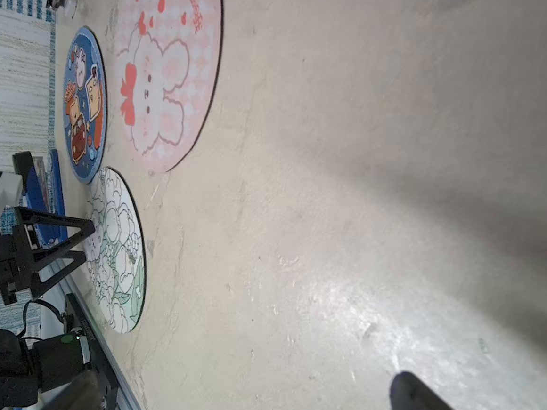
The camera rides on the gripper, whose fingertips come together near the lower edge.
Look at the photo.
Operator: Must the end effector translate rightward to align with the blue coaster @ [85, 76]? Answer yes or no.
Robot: no
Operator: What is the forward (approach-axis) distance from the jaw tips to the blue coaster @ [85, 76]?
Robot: approximately 0.365m
